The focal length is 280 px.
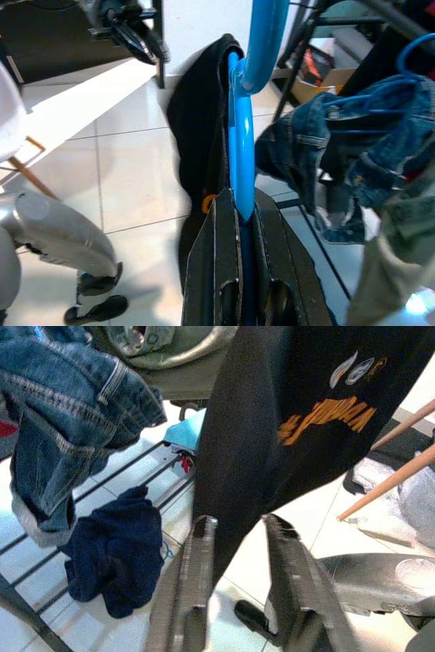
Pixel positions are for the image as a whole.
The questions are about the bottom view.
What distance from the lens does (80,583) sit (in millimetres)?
780

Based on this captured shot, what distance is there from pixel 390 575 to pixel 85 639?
75.2 centimetres

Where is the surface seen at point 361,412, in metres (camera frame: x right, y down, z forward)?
(0.159, -0.085, 0.305)

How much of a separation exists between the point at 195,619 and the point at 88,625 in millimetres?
847

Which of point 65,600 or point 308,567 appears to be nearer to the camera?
point 308,567

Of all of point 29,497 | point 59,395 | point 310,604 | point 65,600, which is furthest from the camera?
point 65,600

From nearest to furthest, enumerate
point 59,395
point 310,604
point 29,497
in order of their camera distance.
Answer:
point 310,604, point 59,395, point 29,497

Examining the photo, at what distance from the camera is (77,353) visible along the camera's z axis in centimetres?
26.6

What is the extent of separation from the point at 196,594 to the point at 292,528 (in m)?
0.043

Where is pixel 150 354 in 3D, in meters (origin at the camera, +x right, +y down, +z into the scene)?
(-0.108, -0.212, 0.435)

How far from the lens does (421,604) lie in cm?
36.8

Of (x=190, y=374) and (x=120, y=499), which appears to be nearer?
(x=190, y=374)

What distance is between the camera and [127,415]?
0.324 meters

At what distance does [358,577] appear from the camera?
17.38 inches

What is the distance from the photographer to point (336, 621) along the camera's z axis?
0.217 ft

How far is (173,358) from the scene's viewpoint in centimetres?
42.7

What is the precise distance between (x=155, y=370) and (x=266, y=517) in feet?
1.376

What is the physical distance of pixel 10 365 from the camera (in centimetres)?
26.4

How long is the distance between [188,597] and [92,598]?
86.6 cm

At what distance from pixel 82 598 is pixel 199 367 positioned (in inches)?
27.89

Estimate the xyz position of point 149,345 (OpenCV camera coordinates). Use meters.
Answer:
(-0.107, -0.220, 0.422)

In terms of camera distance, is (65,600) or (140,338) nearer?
(140,338)

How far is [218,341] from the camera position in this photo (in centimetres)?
40.9
